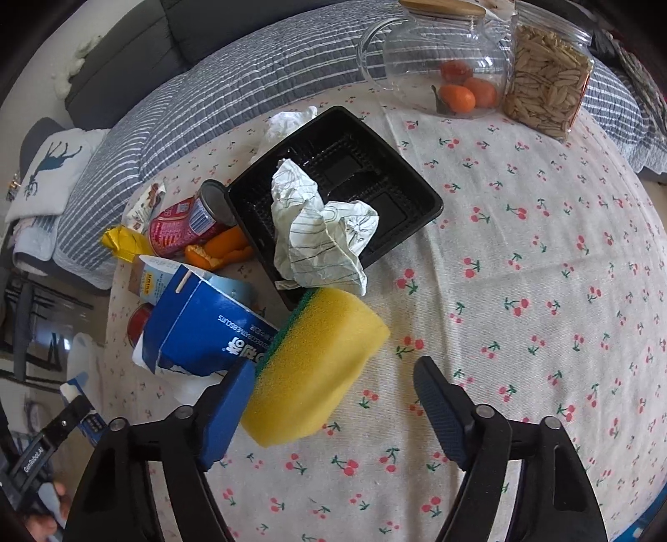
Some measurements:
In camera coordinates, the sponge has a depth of 4 inches.
